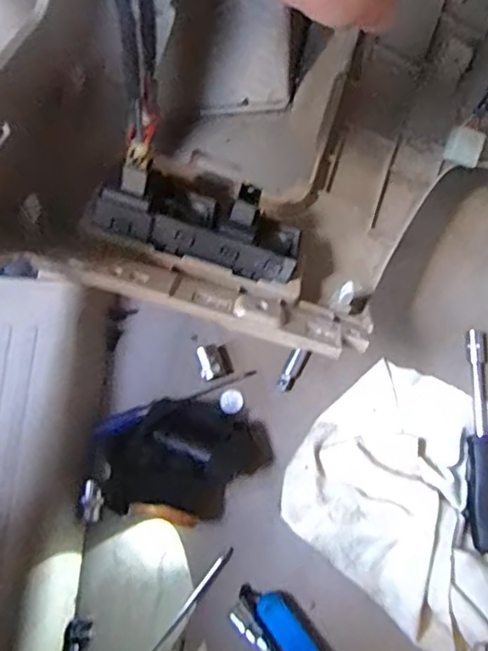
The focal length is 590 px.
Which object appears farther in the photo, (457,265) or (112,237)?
(457,265)

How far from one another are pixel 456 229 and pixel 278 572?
30.2 centimetres

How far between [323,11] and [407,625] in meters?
0.385

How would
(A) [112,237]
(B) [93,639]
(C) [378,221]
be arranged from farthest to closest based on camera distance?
(B) [93,639] > (C) [378,221] > (A) [112,237]

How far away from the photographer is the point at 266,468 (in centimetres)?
45.4

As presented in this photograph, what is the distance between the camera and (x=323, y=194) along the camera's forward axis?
1.271ft

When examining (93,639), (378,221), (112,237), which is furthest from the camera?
(93,639)

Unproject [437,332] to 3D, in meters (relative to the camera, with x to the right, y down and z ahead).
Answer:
(0.156, 0.005, 0.448)

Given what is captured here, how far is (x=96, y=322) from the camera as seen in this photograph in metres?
0.482

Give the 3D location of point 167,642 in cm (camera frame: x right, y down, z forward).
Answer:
(-5.2, 23.1, 43.5)

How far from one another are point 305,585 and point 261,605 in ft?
0.118

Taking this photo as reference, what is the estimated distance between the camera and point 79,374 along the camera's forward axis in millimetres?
468

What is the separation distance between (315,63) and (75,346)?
0.306m

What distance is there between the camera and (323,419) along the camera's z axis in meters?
0.446

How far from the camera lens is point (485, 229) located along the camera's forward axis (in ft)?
1.503

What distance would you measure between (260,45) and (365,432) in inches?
12.55

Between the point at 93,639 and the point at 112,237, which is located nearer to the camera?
the point at 112,237

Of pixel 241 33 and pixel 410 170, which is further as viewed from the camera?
pixel 241 33

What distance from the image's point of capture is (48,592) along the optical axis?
434mm

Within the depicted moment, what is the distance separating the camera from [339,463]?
0.425 meters

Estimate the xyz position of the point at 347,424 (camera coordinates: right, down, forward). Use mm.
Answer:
(82, 76, 442)

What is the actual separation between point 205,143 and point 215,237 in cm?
19.8

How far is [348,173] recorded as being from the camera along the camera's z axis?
0.392m
